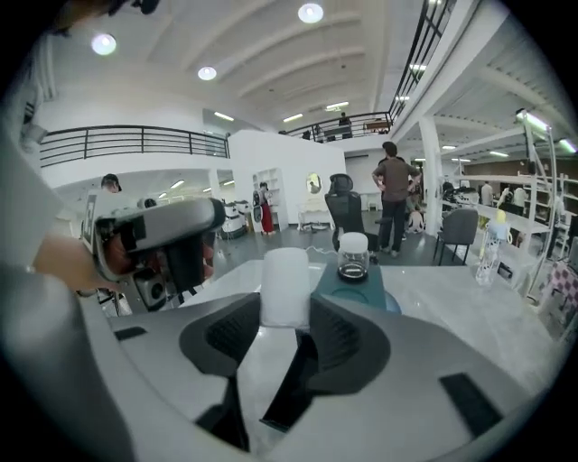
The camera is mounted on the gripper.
<question>Estimate the distance from the camera to the spot at column 375, row 196.</question>
<answer>around 487 cm</answer>
<question>Is the spot at column 321, row 255 nearer than 100 cm to the camera or not? (yes/no)</question>
<answer>no</answer>
<question>Distance from camera: which is greater, the spot at column 320, row 256 or the spot at column 229, row 124?</question>
<answer>the spot at column 229, row 124</answer>
<question>What depth does the camera see the spot at column 301, row 234 at?</question>
<answer>around 366 cm</answer>
<question>camera to the spot at column 193, row 298 distance pls</question>
<answer>around 44 cm</answer>
